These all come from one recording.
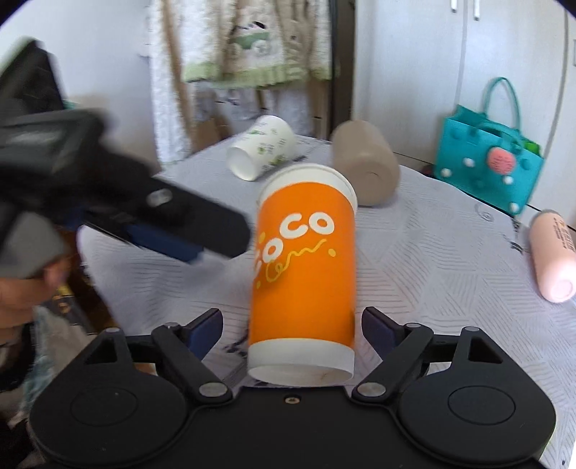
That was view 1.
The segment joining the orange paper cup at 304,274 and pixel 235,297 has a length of 11 cm.
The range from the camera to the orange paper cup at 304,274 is 12 cm.
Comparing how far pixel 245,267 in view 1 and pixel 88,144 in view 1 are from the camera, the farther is pixel 245,267 in view 1.
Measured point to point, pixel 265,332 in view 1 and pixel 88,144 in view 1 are 10 cm apart.
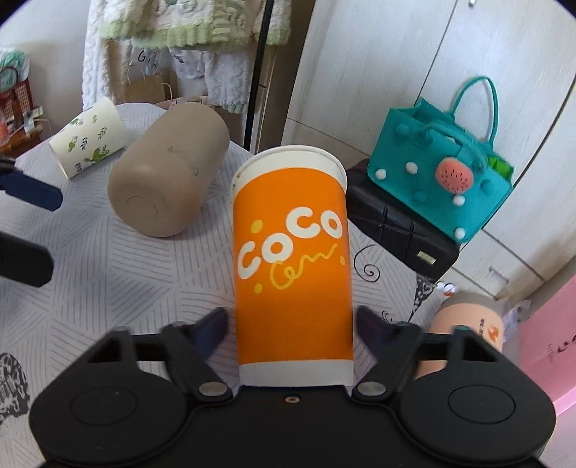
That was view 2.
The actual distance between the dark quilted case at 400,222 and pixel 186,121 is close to 51 cm.
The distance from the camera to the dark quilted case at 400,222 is 57 cm.
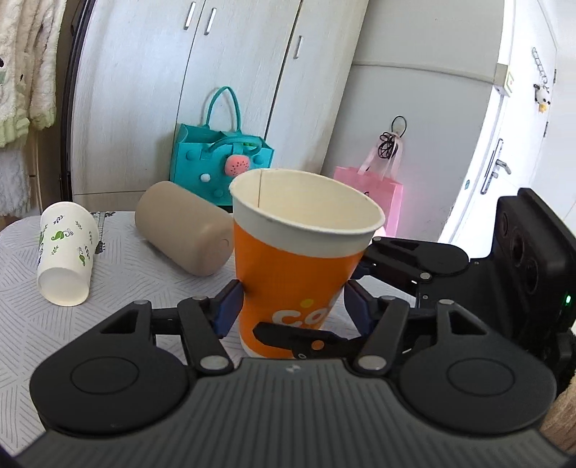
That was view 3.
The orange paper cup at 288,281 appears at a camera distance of 13 cm.
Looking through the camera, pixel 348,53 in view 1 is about 74 cm away.
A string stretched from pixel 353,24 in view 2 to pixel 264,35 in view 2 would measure 26 cm.
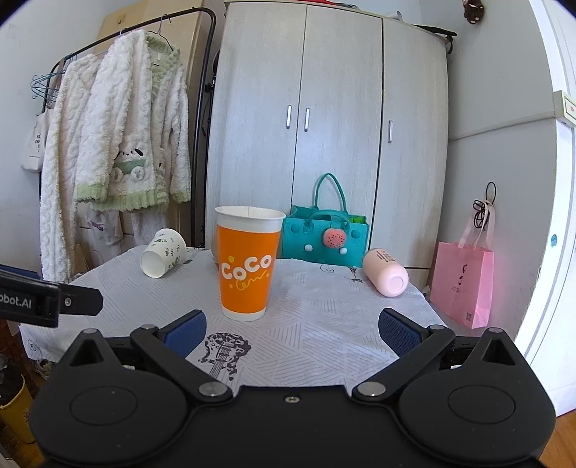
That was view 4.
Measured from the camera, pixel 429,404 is 4 cm away.
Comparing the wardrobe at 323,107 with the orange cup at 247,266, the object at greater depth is the wardrobe.
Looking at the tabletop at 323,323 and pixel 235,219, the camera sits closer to pixel 235,219.
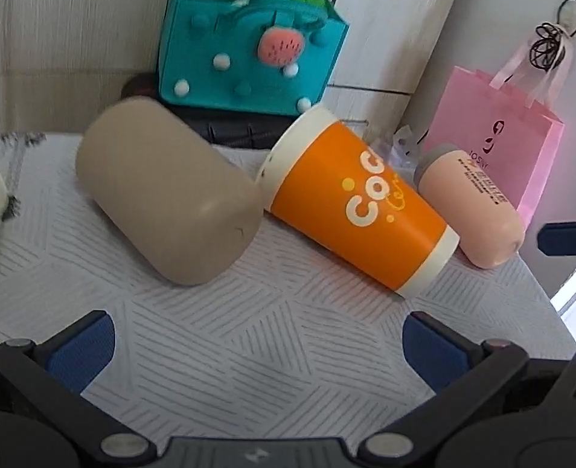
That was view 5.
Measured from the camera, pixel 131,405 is 20 cm away.
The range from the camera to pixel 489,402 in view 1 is 4 cm.
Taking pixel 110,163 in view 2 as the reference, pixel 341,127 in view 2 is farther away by 48 cm.
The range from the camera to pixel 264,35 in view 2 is 43 cm.
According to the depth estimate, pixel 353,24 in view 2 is 50 cm from the camera.
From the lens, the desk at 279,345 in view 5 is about 26 cm away.
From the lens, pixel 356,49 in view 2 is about 54 cm away.
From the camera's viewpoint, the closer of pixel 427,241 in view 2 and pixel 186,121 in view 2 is pixel 186,121 in view 2.
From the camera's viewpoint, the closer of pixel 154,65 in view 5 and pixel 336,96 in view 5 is pixel 154,65 in view 5.
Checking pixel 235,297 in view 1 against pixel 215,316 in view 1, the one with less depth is pixel 215,316 in view 1.
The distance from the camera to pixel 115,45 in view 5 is 76 cm.
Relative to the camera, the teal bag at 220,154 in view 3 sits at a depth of 72 cm.
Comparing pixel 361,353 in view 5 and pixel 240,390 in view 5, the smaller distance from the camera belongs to pixel 240,390 in view 5.
